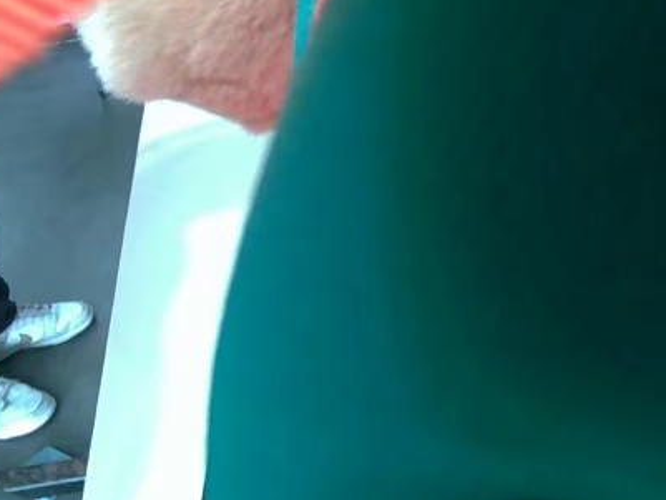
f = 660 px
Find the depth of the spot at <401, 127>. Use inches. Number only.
2.5
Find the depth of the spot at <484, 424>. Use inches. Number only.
2.6
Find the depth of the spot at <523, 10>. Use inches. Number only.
2.4
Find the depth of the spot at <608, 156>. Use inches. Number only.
2.5
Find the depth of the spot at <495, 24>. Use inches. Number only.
2.4
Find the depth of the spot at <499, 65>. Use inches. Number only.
2.5
